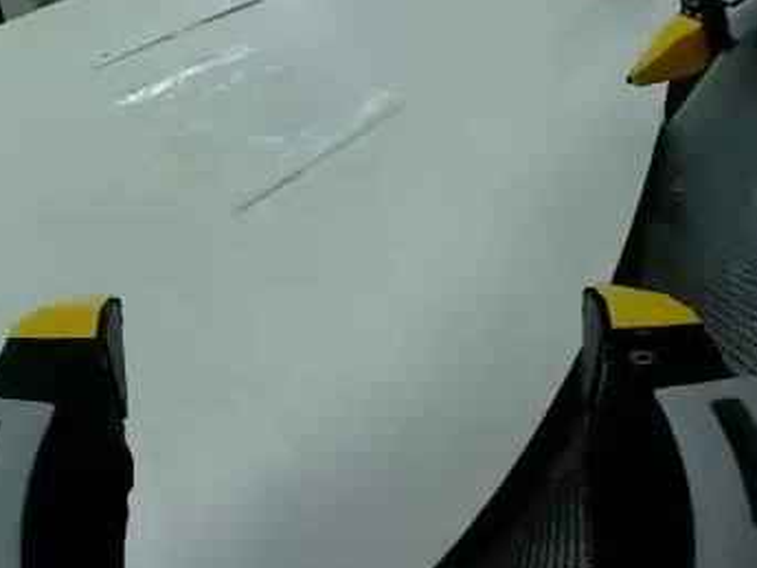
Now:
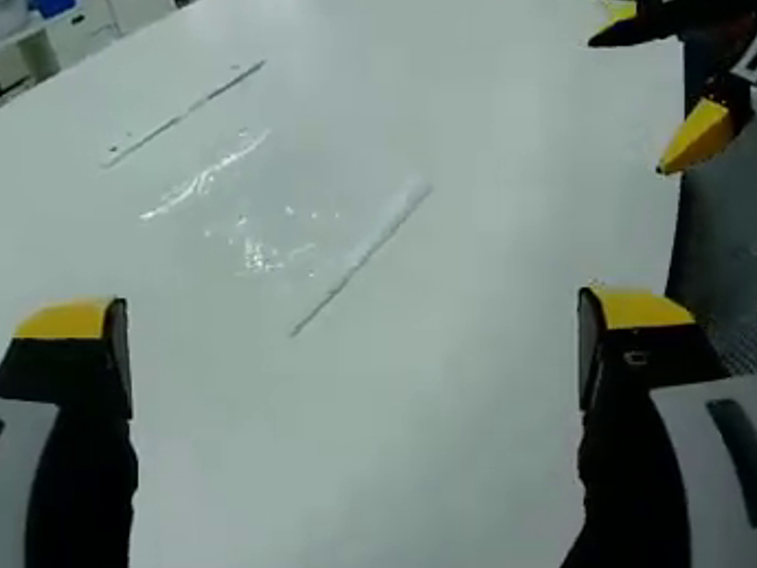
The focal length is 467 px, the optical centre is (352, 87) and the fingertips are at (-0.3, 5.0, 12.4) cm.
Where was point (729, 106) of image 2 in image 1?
[704, 20]
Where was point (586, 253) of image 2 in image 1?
[554, 172]
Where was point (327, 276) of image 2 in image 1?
[287, 164]
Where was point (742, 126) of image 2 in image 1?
[719, 50]
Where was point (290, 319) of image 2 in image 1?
[243, 196]
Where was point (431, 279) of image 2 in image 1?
[389, 178]
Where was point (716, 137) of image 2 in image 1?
[691, 50]
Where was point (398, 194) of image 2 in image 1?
[372, 104]
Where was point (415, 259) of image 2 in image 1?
[376, 160]
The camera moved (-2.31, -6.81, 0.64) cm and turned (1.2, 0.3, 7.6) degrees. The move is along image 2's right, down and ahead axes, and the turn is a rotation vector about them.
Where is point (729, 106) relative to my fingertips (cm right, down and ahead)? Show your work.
Same point in image 1: (704, 20)
Lens distortion: too large to triangulate
Depth ~ 18.9 cm
Right of the camera ~ 20.2 cm
Down from the camera ~ 1.0 cm
From the fingertips = (right, down, depth) - fingertips = (20.2, 1.0, 18.9) - (-0.3, 5.0, 12.4) = (20.5, -4.0, 6.5) cm
Between the fingers? no
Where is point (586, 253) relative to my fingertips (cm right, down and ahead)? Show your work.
Same point in image 1: (554, 172)
Lens distortion: too large to triangulate
Depth ~ 27.4 cm
Right of the camera ~ 16.0 cm
Down from the camera ~ 11.3 cm
From the fingertips = (right, down, depth) - fingertips = (16.0, 11.3, 27.4) - (-0.3, 5.0, 12.4) = (16.3, 6.3, 15.0) cm
Between the fingers? no
